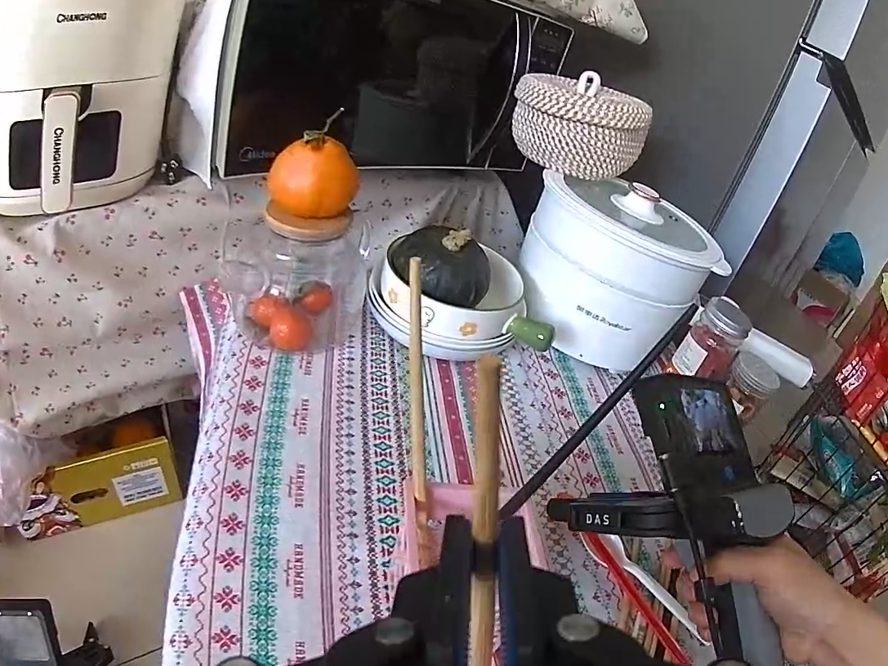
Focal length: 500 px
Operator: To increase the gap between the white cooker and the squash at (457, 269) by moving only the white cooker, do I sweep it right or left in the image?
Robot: Right.
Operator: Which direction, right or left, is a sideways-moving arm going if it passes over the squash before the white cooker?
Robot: Right.
